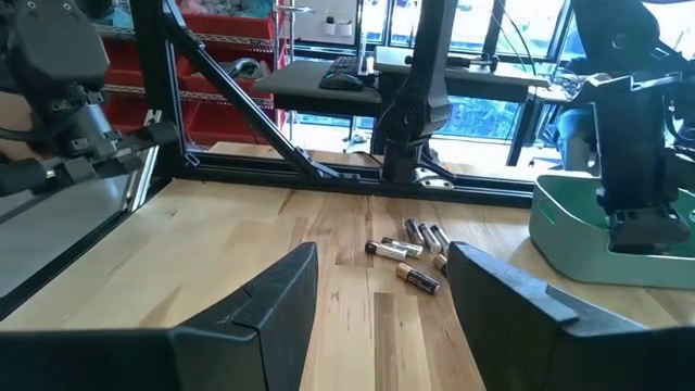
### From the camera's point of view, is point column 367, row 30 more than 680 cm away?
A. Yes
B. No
B

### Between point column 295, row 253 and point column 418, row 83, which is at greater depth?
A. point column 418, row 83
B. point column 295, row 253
A

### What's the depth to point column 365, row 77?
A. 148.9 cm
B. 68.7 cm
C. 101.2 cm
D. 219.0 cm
C

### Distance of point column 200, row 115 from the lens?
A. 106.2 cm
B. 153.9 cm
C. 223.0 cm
C

